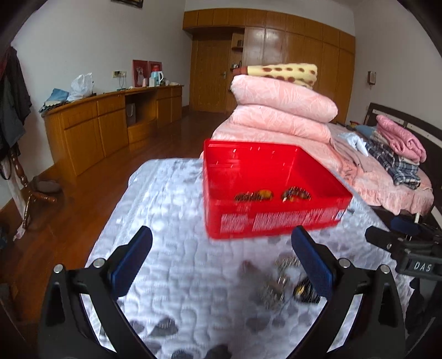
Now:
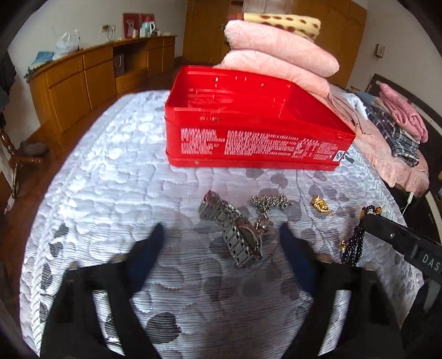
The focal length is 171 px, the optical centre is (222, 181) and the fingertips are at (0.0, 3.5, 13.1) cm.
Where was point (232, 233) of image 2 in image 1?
[263, 289]
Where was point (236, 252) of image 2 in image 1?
[266, 300]
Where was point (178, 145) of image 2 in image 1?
[218, 227]
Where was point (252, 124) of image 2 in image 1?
[273, 208]
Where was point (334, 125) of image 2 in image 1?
[334, 191]
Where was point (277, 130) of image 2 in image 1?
[291, 208]
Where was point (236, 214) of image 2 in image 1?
[265, 276]
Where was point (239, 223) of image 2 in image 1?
[268, 282]
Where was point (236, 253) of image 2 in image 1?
[266, 301]
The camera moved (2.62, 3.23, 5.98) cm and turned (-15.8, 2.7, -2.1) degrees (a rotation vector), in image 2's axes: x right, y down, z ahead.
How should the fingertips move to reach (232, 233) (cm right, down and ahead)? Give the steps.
Match in image 1: (263, 289)
Lens distortion: too large to triangulate
Estimated depth ≈ 12.4 cm
Right of the camera = (x − centre x) × depth / focal length = (232 − 222) × 12.4 / 171 = 0.7 cm
Down from the camera = (y − centre y) × depth / focal length = (233 − 181) × 12.4 / 171 = 3.8 cm
From the fingertips = (right, down, depth) − fingertips = (0.7, 3.8, 12.4) − (0.0, 3.5, 13.1) = (0.7, 0.3, -0.7) cm
Between the fingers? yes
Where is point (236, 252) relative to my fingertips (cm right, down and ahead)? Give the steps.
Match in image 1: (266, 300)
Lens distortion: too large to triangulate
Estimated depth ≈ 11.7 cm
Right of the camera ≈ 1.0 cm
Down from the camera ≈ 5.2 cm
From the fingertips = (right, down, depth) − fingertips = (1.0, 5.2, 11.7) − (0.0, 3.5, 13.1) = (1.0, 1.7, -1.4) cm
Between the fingers? maybe
